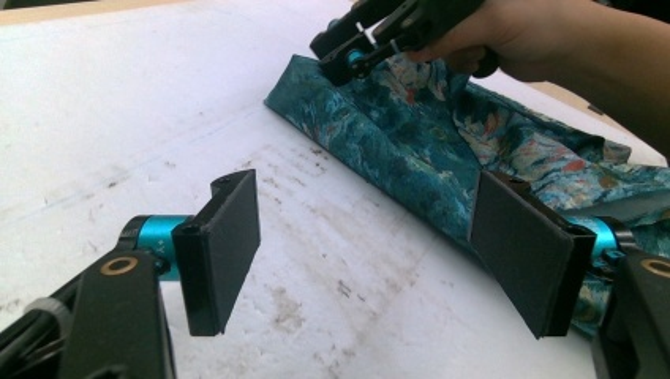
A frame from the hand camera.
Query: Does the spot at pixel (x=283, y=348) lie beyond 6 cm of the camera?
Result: yes
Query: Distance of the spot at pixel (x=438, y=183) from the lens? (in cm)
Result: approx. 20.4 cm
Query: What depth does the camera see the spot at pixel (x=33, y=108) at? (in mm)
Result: approx. 216 mm
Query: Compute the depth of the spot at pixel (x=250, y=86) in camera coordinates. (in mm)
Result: approx. 284 mm
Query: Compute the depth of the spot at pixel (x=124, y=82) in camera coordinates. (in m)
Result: approx. 0.253 m
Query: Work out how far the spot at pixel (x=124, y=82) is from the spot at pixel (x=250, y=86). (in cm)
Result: approx. 9.2 cm
